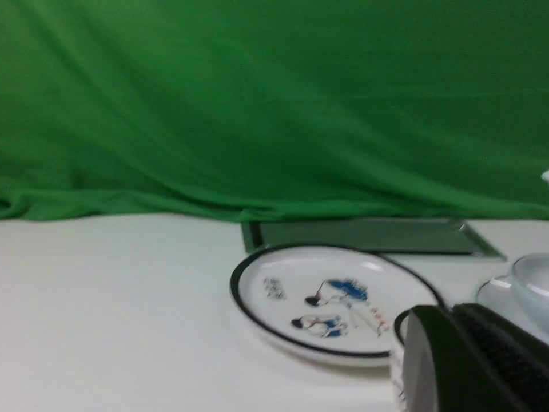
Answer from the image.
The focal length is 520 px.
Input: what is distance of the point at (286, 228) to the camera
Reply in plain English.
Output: 634 mm or so.
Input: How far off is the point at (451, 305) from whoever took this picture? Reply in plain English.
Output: About 506 mm.
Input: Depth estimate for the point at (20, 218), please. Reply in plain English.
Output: Close to 594 mm.
